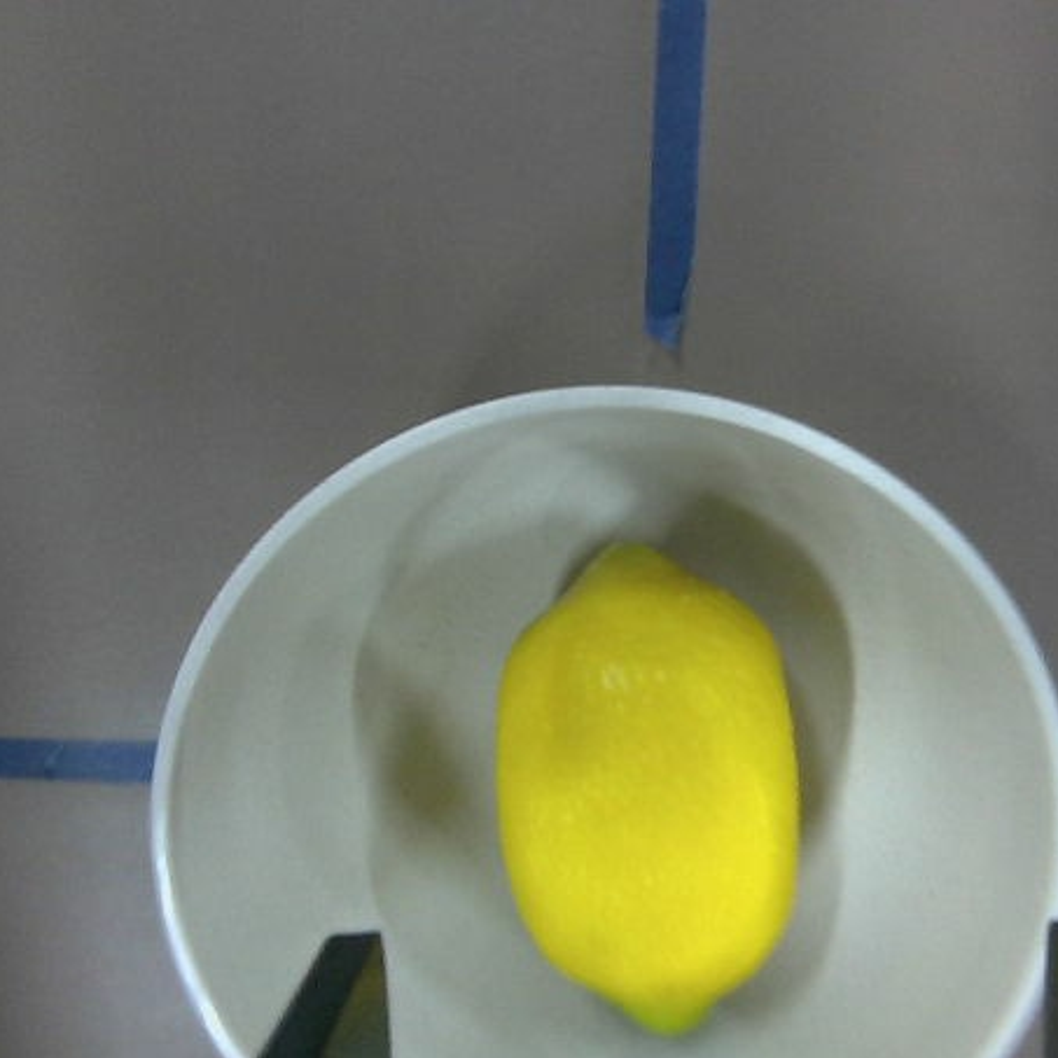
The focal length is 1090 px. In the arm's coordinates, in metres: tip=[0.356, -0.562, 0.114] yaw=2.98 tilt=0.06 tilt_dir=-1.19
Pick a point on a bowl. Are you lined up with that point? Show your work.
Bowl: pixel (325, 762)
Where the gripper would land: (690, 752)
Offset right in the picture ≈ -0.082 m
Offset up in the picture ≈ 0.008 m
Picture right, in the arm's axes = (cos(yaw), sin(yaw)) = (cos(2.98), sin(2.98)) = (-0.987, 0.161)
Picture up, in the arm's axes = (-sin(yaw), cos(yaw)) = (-0.161, -0.987)
Move = offset right * picture right + offset up * picture up = -0.082 * (-0.987, 0.161) + 0.008 * (-0.161, -0.987) = (0.080, -0.021) m
Goal = tip + move = (0.356, -0.562) + (0.080, -0.021) = (0.436, -0.583) m
Length of the move = sqrt(0.080^2 + (-0.021)^2) = 0.083 m
Lined up (within 0.02 m)? 0.083 >= 0.02, so no
